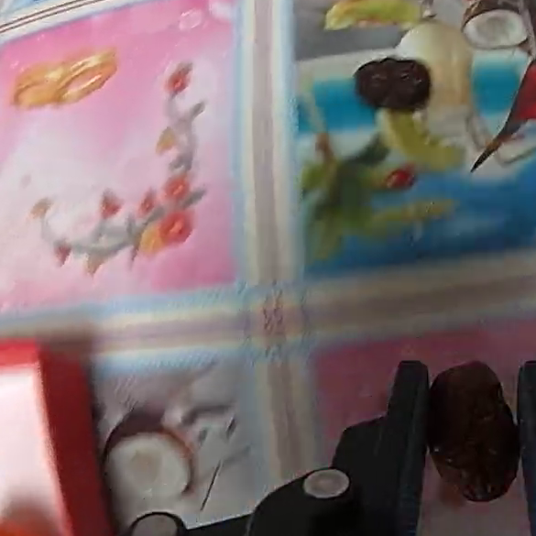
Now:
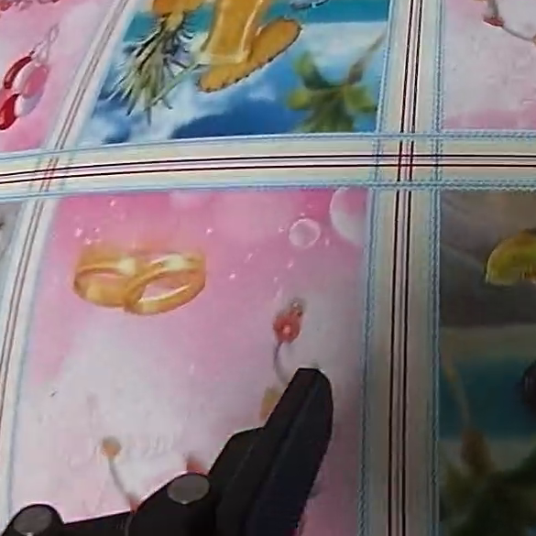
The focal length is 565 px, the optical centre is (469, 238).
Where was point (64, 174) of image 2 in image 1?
[1, 30]
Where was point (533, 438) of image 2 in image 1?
[370, 129]
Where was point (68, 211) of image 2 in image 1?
[5, 53]
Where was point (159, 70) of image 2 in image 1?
out of view
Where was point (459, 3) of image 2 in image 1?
out of view
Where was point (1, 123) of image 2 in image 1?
out of view
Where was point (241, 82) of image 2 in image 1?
out of view
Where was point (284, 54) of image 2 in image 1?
out of view
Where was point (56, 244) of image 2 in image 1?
out of view
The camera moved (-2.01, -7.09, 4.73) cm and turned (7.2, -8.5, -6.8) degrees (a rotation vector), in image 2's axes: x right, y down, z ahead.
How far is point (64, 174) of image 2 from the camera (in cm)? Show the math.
Match in image 1: (1, 30)
Lens distortion: too large to triangulate
Estimated depth: about 17.8 cm
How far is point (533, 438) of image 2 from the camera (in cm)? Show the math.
Match in image 1: (370, 129)
Lens distortion: too large to triangulate
Estimated depth: about 14.9 cm
